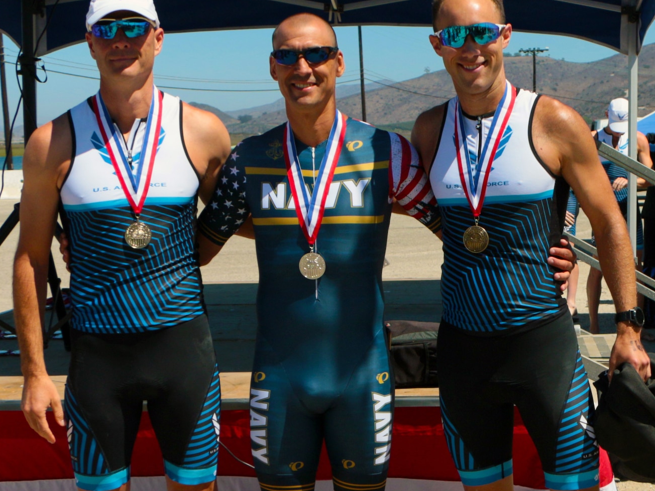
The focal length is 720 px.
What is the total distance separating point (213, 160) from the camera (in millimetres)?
2711

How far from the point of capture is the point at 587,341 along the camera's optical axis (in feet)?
21.1

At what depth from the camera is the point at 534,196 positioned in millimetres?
2458

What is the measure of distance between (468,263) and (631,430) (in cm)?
75

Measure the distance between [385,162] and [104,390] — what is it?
50.2 inches

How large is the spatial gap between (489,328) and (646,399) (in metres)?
0.54

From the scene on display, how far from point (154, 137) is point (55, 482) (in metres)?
2.09

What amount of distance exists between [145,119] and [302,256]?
29.9 inches

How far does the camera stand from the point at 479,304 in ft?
8.23

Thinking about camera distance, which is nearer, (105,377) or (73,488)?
(105,377)

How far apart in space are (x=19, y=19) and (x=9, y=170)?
75.3ft

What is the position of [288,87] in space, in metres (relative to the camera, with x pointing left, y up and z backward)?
(0.14, 0.55, -2.50)

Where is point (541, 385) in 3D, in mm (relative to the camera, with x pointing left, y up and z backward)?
(-733, -481, -2467)

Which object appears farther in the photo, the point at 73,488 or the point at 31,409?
the point at 73,488

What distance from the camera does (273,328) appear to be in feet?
8.37

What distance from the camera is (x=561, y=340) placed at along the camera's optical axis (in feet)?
8.25

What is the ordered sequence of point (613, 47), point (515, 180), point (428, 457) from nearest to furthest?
point (515, 180) → point (428, 457) → point (613, 47)

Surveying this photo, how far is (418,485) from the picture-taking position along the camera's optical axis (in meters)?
3.53

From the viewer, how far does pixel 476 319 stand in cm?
251

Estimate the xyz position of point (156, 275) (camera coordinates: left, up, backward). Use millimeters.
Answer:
(601, -105, -2546)

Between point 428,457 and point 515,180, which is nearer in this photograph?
point 515,180

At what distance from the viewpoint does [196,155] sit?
104 inches

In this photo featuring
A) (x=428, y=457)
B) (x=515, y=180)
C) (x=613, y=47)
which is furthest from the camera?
(x=613, y=47)
